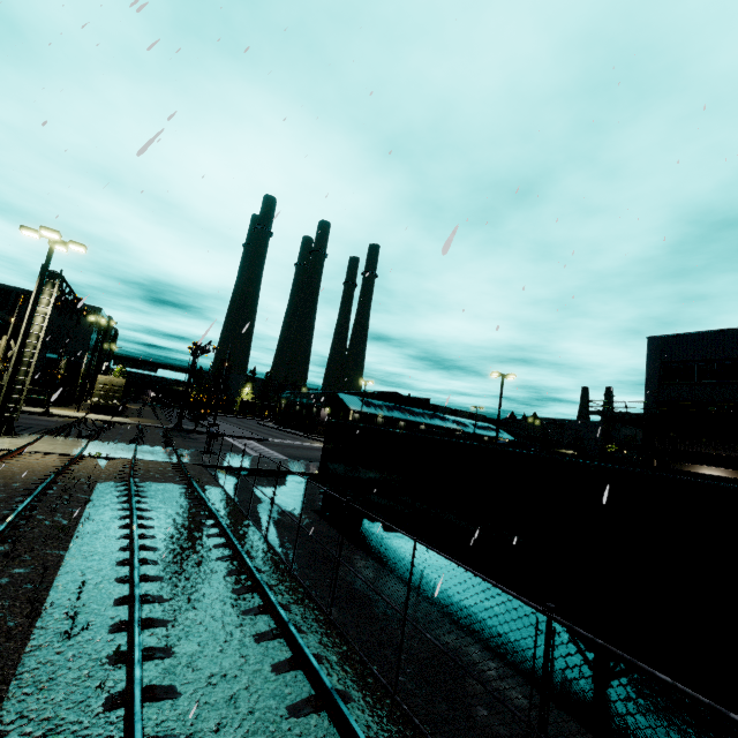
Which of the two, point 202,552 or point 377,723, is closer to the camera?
point 377,723

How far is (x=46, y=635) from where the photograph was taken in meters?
5.15

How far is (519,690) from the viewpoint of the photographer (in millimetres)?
6227

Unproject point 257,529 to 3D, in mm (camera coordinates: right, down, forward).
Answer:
(-3298, 4768, 10938)

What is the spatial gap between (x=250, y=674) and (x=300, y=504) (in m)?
11.8

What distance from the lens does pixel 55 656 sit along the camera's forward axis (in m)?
4.77

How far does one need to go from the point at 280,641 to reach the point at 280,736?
170 centimetres

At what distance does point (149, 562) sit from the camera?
754 cm

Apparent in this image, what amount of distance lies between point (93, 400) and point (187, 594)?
4154 cm

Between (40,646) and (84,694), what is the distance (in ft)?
4.53

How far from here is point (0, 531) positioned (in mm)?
7453

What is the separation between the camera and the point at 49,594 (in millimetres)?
6160

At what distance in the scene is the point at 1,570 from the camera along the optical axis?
641 cm

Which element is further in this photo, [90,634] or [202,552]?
[202,552]

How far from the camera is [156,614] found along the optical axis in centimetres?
591

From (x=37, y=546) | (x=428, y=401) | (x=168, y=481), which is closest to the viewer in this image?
(x=37, y=546)

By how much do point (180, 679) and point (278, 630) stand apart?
1565mm

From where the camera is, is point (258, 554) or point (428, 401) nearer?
point (258, 554)

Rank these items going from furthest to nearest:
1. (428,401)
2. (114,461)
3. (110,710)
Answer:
(428,401)
(114,461)
(110,710)

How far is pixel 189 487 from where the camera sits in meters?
14.1

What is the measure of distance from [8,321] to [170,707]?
7196 centimetres

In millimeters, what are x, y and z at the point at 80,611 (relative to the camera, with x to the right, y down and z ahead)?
(-4480, 3764, 5723)

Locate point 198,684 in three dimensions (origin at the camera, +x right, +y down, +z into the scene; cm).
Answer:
(-213, 395, 462)
